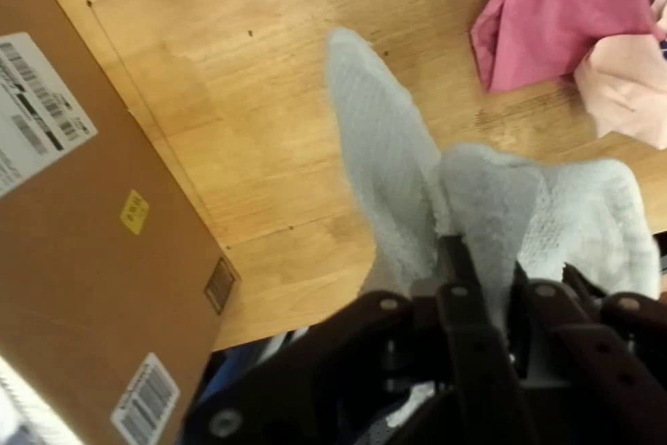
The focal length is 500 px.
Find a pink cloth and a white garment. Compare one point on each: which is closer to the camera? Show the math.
Pink cloth: at (564, 2), depth ≈ 47.1 cm
White garment: at (537, 214), depth ≈ 16.0 cm
Comparison: 16.0 < 47.1
Answer: white garment
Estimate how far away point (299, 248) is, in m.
0.638
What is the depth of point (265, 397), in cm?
9.0
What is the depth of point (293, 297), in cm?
67.3
